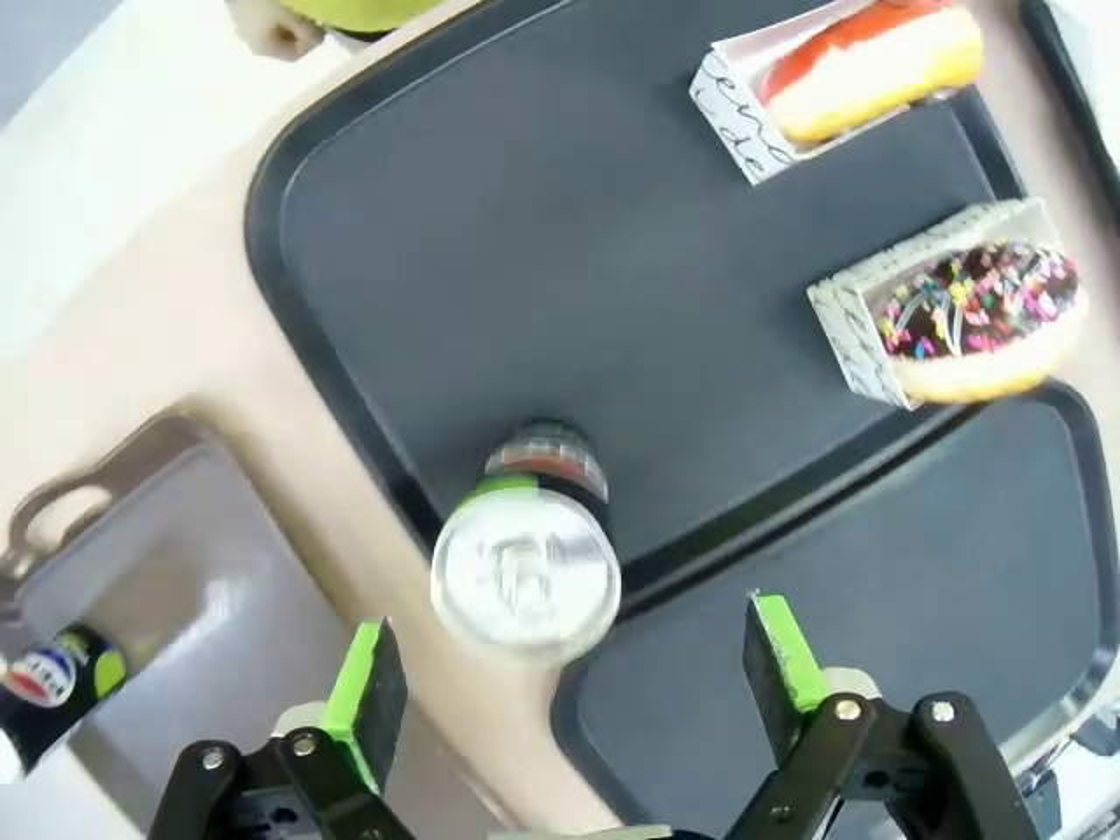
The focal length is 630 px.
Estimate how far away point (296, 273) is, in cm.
26.3
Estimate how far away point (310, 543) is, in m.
0.290
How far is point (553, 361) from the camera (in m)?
0.270
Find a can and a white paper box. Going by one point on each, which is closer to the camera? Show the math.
Can: pixel (527, 578), depth ≈ 16.5 cm
White paper box: pixel (842, 298), depth ≈ 22.4 cm
Depths: 16.5 < 22.4
Closer to the camera: can
